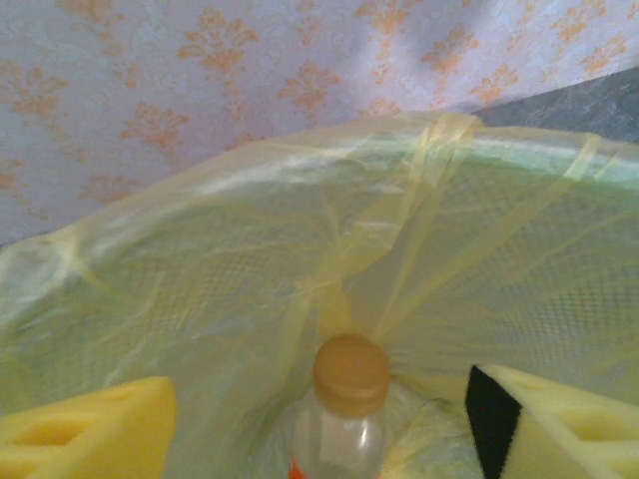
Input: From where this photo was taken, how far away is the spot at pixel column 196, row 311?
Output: 0.119 meters.
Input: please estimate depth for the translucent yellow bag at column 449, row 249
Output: 0.129 meters.
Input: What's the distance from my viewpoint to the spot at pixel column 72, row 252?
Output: 0.082 meters.
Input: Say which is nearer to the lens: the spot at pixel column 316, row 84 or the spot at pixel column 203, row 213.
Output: The spot at pixel column 203, row 213.
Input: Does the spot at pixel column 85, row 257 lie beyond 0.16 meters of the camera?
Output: No.
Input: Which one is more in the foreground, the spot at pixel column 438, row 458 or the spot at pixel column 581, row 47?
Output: The spot at pixel column 438, row 458.
